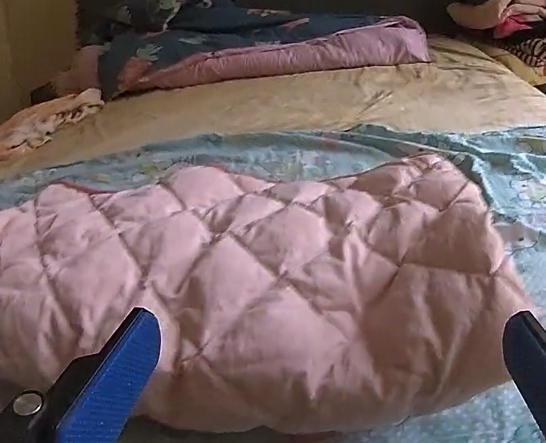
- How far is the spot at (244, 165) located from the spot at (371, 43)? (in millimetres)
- around 873mm
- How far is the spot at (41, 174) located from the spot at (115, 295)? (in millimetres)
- around 723mm
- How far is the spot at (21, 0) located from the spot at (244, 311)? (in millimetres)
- around 3096mm
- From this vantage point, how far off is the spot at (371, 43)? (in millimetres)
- around 1318mm
